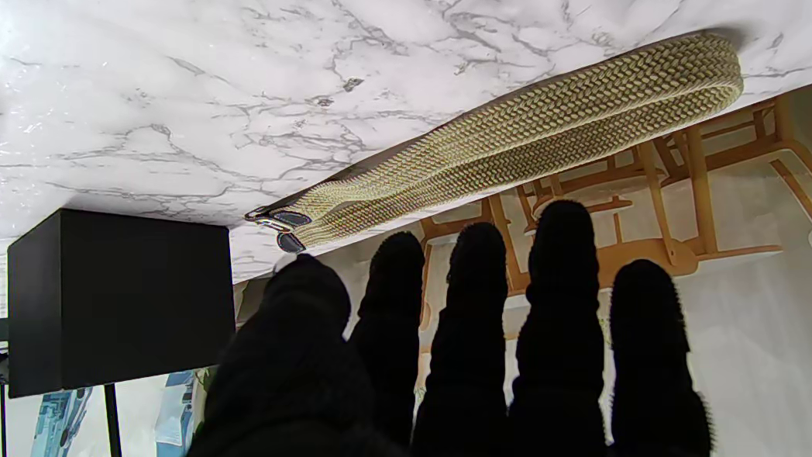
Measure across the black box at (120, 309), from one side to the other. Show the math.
Actual size ≈ 14.3 cm
Opposite edges: (119, 215), (122, 380)
Size in pixels = √((122 - 119)² + (380 - 215)²) = 165 px
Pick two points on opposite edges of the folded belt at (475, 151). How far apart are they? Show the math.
Actual size ≈ 43.6 cm
Opposite edges: (259, 225), (739, 62)
Size in pixels = √((739 - 259)² + (225 - 62)²) = 507 px
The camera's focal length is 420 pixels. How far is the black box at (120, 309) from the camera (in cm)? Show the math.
Depth = focal length · actual size / size in pixels = 420 · 14.3 / 165 = 36.4 cm
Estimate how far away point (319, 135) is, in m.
0.297
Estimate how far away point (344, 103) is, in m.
0.262
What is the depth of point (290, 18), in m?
0.188
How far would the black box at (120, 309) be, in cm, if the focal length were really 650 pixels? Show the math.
Depth = focal length · actual size / size in pixels = 650 · 14.3 / 165 = 56.3 cm
